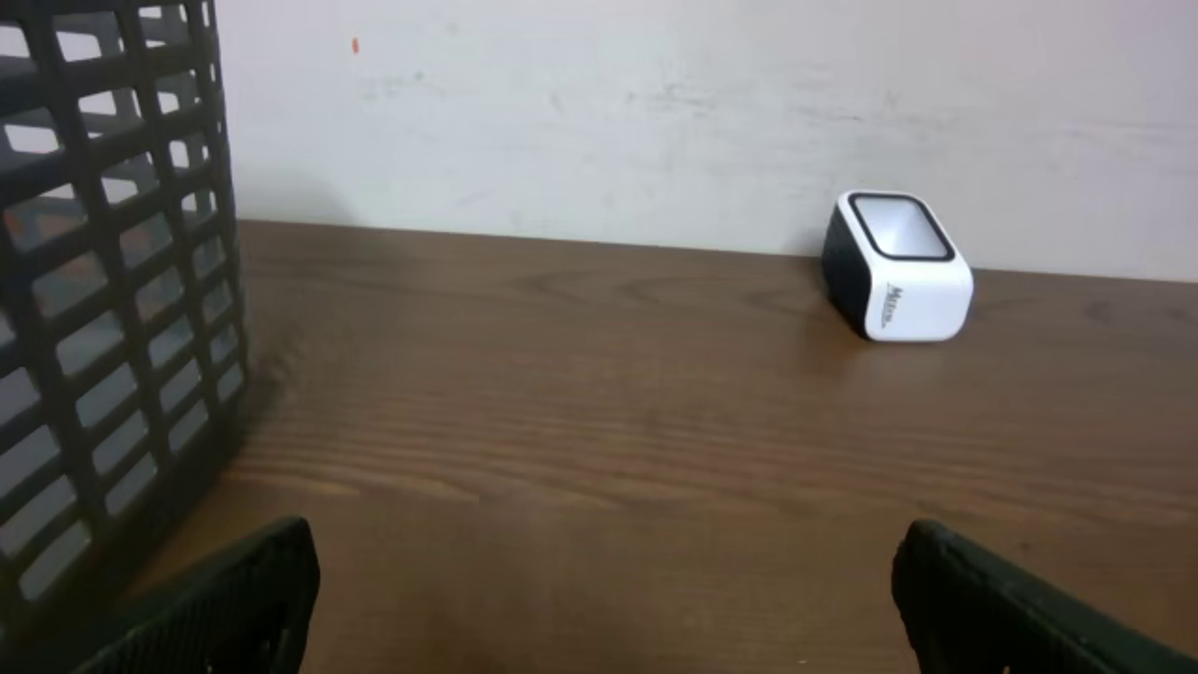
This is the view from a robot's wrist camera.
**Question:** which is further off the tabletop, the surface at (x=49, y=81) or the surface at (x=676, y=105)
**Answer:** It's the surface at (x=49, y=81).

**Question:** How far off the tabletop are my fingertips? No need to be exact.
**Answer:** I'd estimate 7 inches.

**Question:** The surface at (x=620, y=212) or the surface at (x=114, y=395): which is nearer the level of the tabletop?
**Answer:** The surface at (x=620, y=212) is lower.

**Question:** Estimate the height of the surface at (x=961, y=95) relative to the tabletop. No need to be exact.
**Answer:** Its height is 7 inches.

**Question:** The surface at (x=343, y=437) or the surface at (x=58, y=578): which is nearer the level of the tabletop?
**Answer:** It's the surface at (x=343, y=437).

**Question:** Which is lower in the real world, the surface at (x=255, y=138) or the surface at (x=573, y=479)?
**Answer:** The surface at (x=573, y=479) is lower.

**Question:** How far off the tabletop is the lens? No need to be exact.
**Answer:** It's 10 inches up.

